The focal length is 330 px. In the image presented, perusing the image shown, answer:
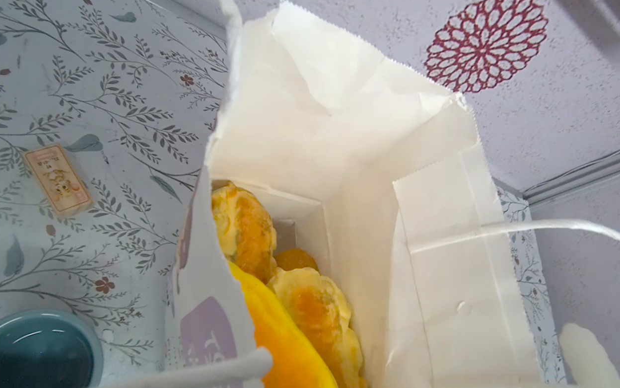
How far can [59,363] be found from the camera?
255 mm

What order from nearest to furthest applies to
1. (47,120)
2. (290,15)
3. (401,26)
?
(290,15)
(47,120)
(401,26)

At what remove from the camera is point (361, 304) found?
0.754ft

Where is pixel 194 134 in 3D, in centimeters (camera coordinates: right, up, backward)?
(-13.7, 6.3, -40.5)

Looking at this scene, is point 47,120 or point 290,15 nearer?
point 290,15

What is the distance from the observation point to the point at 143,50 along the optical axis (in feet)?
1.355

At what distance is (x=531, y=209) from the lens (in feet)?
2.822

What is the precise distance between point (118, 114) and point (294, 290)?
27.5cm

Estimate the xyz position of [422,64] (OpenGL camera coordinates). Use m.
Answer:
(0.184, 0.195, -0.564)

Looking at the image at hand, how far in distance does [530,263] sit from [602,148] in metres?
0.270

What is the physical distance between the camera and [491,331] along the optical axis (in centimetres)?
15.9

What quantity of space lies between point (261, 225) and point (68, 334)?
0.170 metres

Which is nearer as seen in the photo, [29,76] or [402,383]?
[402,383]

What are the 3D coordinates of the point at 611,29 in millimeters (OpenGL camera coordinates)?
(438, 221, -502)

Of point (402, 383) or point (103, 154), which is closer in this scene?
point (402, 383)

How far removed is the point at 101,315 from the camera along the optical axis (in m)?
0.289

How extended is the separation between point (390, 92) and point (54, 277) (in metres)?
0.305

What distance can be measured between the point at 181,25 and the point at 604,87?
687mm

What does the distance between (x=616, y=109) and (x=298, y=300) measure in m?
0.733

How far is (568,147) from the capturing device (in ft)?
2.351

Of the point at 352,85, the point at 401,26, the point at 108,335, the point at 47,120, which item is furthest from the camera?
the point at 401,26

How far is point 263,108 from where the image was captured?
0.601 feet

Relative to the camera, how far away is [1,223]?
280 mm
